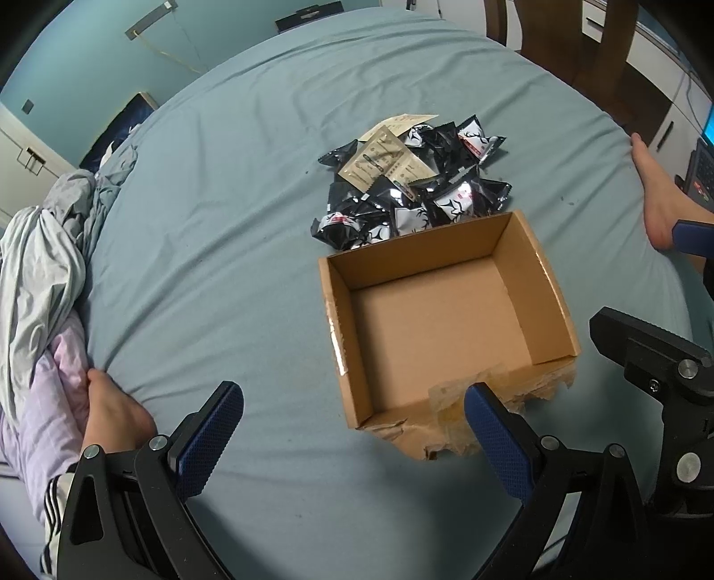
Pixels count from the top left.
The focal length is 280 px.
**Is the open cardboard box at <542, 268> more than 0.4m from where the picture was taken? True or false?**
False.

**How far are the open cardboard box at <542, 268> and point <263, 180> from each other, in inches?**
About 13.7in.

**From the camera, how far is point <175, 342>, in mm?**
About 299mm.

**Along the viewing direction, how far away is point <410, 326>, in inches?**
About 9.9in.

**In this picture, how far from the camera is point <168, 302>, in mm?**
About 319mm.

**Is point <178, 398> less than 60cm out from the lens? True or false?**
True.

